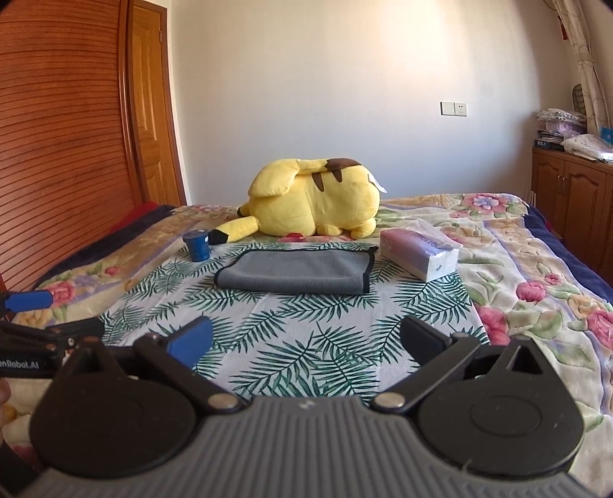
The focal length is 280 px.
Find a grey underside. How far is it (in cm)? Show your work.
Position in the image: (328, 270)
Endpoints: (220, 270), (364, 272)
Span in the image = sqrt((364 - 220)**2 + (272 - 270)**2) = 144 px
Physical span ~ 27.3 cm
Depth = focal length * physical span / span in the image = 280 * 27.3 / 144 = 53.1 cm
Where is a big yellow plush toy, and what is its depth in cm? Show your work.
Position in the image: (294, 196)
Endpoints: (294, 159), (297, 233)
Span in the image = sqrt((297 - 294)**2 + (233 - 159)**2) = 74 px
Physical span ~ 21.3 cm
Depth = focal length * physical span / span in the image = 280 * 21.3 / 74 = 80.6 cm
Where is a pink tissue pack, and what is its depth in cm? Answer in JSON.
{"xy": [422, 249], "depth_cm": 48.1}
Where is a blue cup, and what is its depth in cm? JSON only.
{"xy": [196, 239], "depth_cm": 63.3}
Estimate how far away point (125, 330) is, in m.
0.406
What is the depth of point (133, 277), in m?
0.621
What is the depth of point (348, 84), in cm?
149.1
